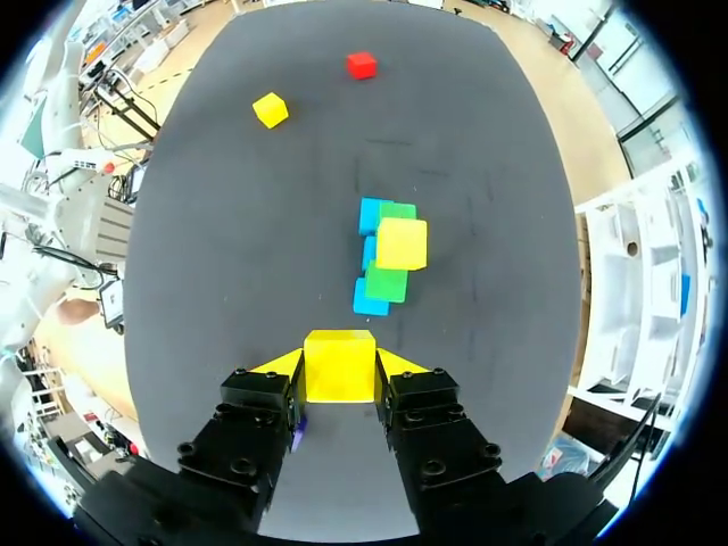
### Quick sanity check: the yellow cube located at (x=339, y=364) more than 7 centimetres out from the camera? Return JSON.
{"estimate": true}

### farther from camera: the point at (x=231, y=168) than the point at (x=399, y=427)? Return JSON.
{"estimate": true}

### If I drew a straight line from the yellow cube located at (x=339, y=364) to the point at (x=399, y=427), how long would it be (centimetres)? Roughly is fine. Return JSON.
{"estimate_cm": 5}

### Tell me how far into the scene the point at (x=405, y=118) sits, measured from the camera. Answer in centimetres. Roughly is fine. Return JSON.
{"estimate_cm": 25}

